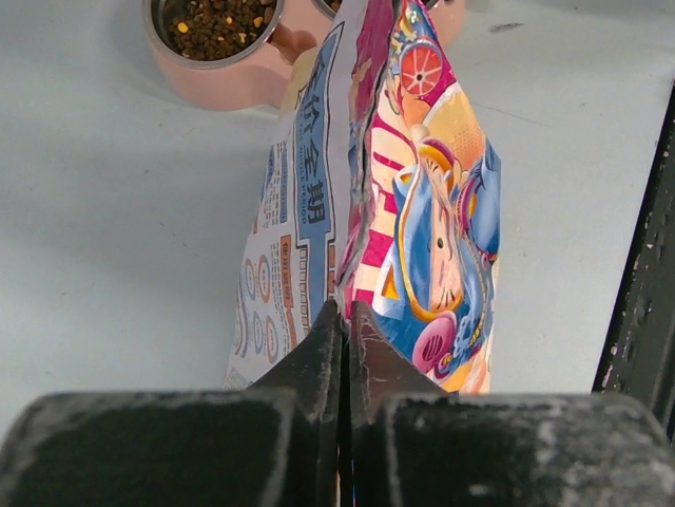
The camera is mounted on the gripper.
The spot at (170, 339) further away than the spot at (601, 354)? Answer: Yes.
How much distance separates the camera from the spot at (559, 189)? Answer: 15.7 inches.
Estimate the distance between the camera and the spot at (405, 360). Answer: 3.7 inches.
